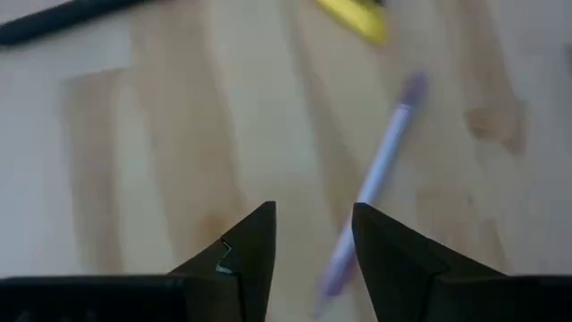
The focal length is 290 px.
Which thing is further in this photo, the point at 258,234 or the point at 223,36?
the point at 223,36

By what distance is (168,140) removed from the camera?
6.02 inches

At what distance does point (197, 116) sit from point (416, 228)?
132mm

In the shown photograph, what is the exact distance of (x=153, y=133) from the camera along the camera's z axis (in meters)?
0.153

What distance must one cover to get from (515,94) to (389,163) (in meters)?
0.087

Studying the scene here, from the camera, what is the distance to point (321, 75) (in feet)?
0.529

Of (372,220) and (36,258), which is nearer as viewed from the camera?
(372,220)

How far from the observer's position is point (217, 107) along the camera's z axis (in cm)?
15.6

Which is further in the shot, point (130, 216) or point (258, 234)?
point (130, 216)

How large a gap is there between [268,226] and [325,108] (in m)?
0.093

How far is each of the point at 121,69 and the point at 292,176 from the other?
10.9 centimetres

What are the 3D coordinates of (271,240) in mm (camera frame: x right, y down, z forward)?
(-5, 24, 90)

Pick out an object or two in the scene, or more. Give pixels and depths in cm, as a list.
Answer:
- pale lilac pen [375,174]: 15.7 cm

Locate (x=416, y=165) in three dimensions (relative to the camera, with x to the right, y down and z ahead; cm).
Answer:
(7.0, 0.0, 15.9)

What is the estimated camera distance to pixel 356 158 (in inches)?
6.22

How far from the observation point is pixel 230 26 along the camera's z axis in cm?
16.1

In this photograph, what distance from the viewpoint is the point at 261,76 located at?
0.159 metres

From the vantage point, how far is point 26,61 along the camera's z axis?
15.3 cm
